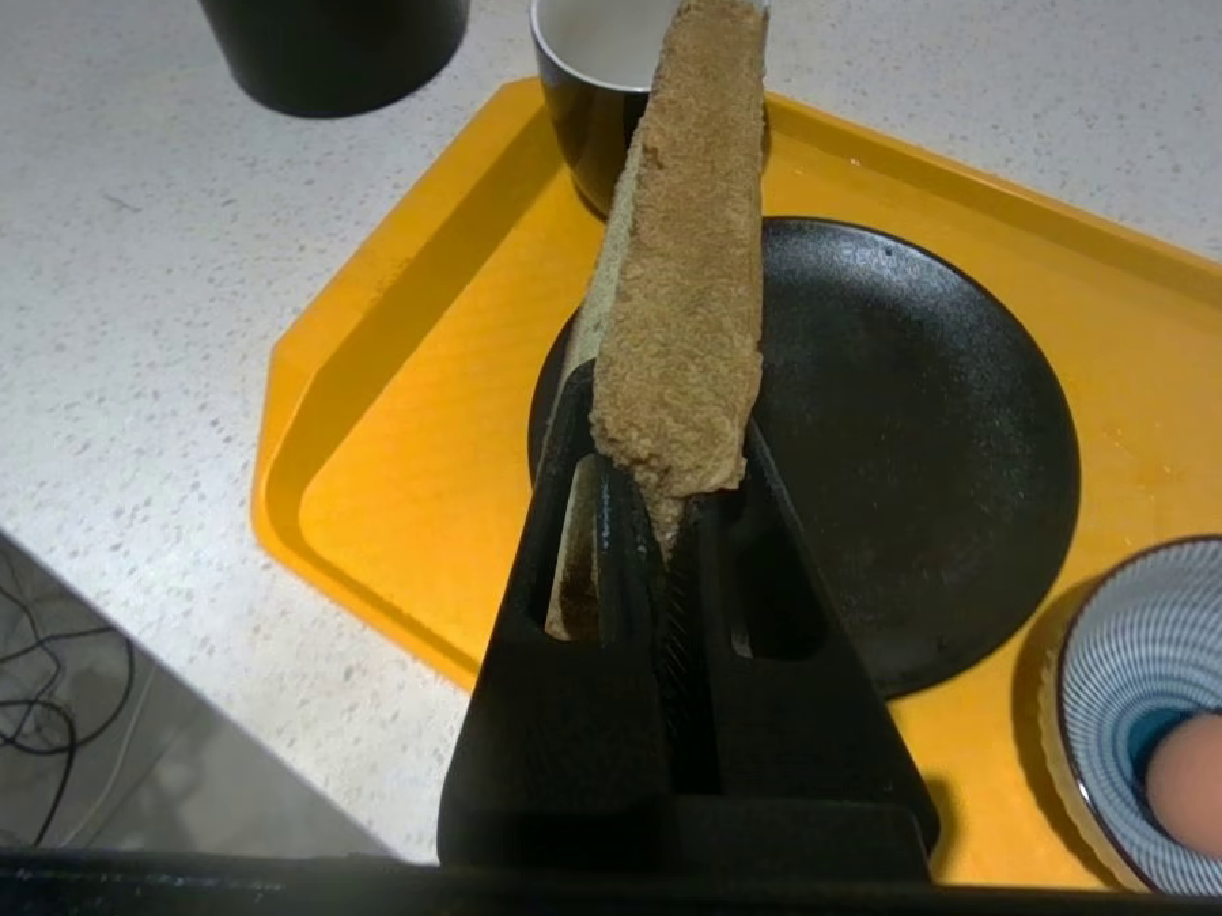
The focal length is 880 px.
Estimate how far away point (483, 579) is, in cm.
33.9
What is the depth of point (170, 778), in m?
1.098
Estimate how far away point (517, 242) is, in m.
0.407
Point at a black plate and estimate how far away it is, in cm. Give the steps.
Position in the image: (911, 415)
Edges: (835, 222), (1002, 641)
Size in the image = sqrt((1002 - 835)**2 + (641 - 222)**2) = 451 px
Real size ~ 17.6 cm
Depth = focal length * real size / size in the image = 880 * 17.6 / 451 = 34.3 cm
